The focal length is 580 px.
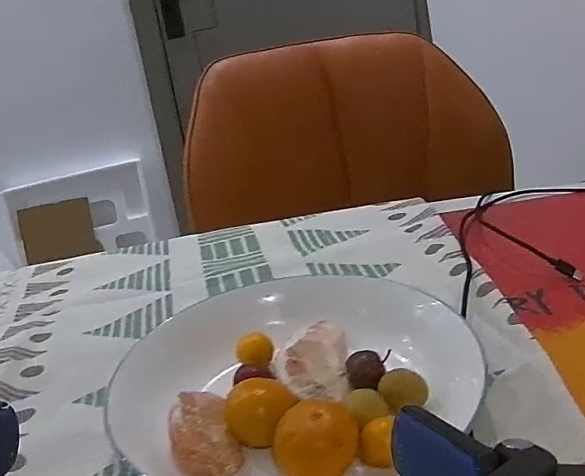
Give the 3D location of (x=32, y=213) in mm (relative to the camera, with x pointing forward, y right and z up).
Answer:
(1696, -807, 84)

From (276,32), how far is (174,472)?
5.192 ft

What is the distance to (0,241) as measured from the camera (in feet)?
5.77

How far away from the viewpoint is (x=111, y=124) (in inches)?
66.84

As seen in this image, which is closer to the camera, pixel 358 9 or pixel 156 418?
pixel 156 418

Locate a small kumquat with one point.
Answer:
(378, 441)

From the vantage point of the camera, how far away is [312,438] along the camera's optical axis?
0.846ft

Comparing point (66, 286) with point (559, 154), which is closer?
point (66, 286)

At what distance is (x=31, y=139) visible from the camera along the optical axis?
167.1cm

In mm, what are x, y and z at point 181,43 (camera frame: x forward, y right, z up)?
(1642, -316, 579)

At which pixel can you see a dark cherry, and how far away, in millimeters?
[364, 368], 320 millimeters

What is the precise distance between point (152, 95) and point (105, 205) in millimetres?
375

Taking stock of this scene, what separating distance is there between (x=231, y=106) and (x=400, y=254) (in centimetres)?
38.7

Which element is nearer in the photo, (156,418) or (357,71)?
(156,418)

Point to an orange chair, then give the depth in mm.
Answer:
[350,128], 847 mm

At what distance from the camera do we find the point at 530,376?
30.7 centimetres

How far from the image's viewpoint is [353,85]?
0.84 meters

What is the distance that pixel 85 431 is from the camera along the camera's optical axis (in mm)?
325

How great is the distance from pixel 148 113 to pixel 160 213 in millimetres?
321

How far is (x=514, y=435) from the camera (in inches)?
10.84
